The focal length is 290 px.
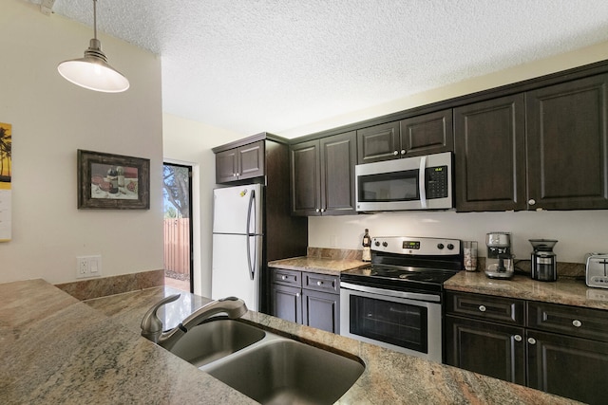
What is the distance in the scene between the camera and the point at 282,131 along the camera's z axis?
3861 mm

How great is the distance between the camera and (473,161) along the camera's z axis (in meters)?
2.16

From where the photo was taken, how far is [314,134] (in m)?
3.01

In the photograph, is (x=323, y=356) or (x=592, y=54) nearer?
(x=323, y=356)

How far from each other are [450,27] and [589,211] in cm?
157

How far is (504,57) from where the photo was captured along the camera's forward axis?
214cm

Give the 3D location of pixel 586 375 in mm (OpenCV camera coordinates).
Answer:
(1491, 912, 1547)

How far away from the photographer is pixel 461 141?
2207 millimetres

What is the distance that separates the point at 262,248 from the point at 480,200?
1.93 meters

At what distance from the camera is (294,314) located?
111 inches

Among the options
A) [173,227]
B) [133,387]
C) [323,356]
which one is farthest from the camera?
[173,227]

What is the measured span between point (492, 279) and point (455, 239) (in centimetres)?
51

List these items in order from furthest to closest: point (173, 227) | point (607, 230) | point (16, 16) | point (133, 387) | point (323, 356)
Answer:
point (173, 227) > point (607, 230) > point (16, 16) > point (323, 356) > point (133, 387)

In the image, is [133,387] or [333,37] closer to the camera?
[133,387]

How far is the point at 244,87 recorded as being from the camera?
2.54 metres

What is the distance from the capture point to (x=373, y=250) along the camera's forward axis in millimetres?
2902

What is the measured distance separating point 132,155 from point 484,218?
2641mm

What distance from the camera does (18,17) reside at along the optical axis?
1.50m

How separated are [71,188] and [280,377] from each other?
149 cm

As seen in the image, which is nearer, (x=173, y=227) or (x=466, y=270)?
(x=466, y=270)

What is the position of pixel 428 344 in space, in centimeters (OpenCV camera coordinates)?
(86, 98, 202)

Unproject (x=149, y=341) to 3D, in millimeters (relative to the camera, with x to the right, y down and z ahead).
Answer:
(-417, 377, 792)

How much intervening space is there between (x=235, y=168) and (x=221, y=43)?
5.18 feet
